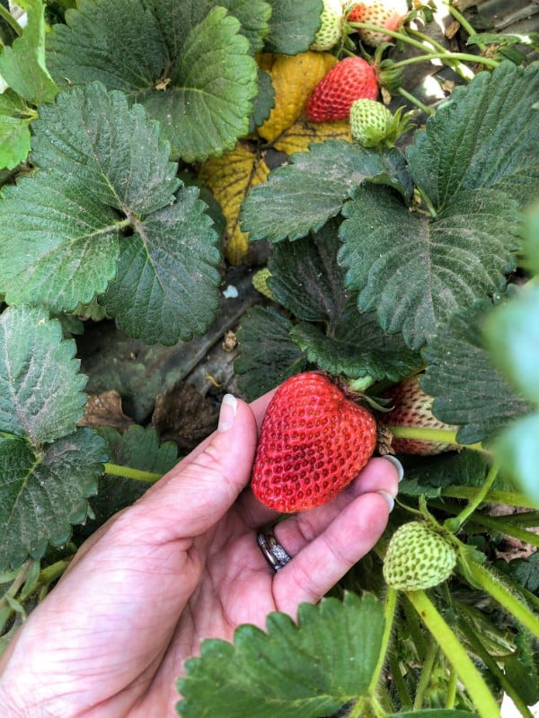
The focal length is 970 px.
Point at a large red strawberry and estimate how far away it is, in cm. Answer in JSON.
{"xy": [311, 443], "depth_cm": 38.4}
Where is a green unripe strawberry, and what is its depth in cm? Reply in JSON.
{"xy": [418, 557], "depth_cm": 36.3}
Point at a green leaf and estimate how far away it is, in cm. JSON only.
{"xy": [425, 256], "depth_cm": 40.2}
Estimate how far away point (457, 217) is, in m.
0.410
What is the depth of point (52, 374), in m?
0.411
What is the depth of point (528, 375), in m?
0.200
